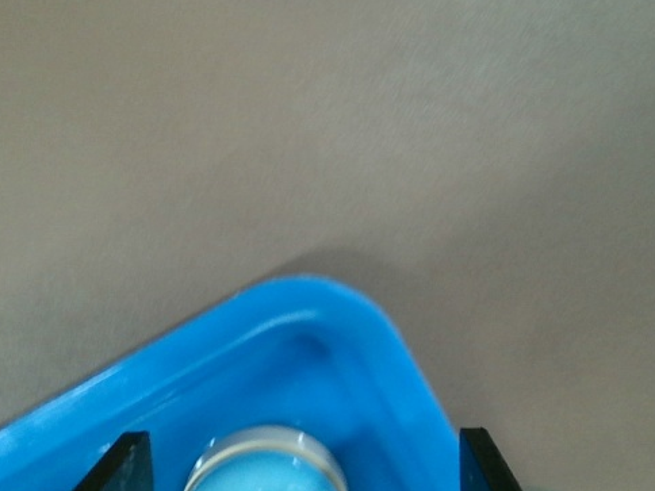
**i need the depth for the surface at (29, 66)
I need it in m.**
approx. 0.190 m

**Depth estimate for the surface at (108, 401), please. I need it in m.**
approx. 0.165 m

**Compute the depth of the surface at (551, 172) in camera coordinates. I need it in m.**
approx. 0.201 m

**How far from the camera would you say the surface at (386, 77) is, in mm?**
approx. 197 mm

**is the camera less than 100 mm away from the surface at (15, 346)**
no

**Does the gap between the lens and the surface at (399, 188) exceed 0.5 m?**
no

